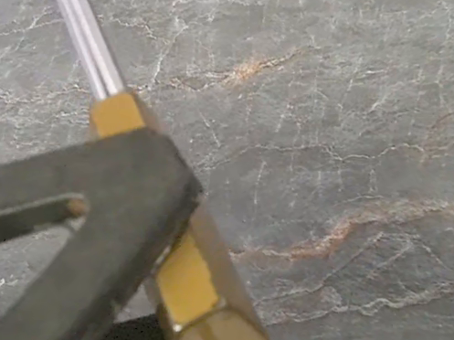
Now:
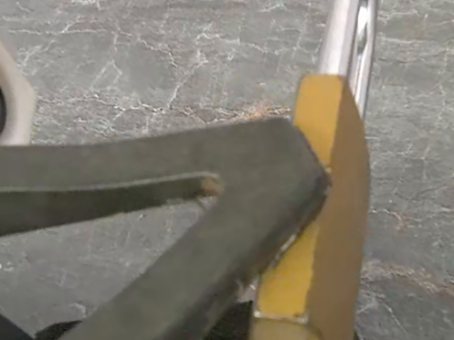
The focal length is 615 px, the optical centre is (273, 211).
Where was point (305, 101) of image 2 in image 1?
moved
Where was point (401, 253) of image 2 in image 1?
[431, 187]
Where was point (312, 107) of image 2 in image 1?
moved
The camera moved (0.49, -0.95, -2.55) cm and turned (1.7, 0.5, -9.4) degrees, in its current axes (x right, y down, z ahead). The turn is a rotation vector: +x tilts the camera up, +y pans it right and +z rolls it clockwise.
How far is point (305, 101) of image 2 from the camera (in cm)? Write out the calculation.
Match in image 1: it moved, so can't triangulate
Estimated depth: about 11.3 cm
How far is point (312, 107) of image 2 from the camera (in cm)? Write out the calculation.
Match in image 1: it moved, so can't triangulate
Estimated depth: about 11.2 cm
